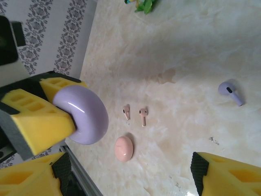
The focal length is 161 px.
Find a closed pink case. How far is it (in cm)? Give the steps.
Location: (124, 148)
Opposite edges: (122, 136), (125, 161)
Apparent span = √((125 − 122)² + (161 − 136)²) = 25 px
True span ≈ 4.8 cm
Depth = focal length × true span ÷ apparent span = 161 × 4.8 ÷ 25 = 30.9 cm
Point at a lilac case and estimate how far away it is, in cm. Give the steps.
Location: (80, 114)
Opposite edges: (69, 85), (96, 141)
Apparent span = √((96 − 69)² + (141 − 85)²) = 62 px
True span ≈ 4.5 cm
Depth = focal length × true span ÷ apparent span = 161 × 4.5 ÷ 62 = 11.7 cm
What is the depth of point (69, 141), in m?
0.65
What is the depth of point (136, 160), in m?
0.30
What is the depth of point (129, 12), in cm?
44.0
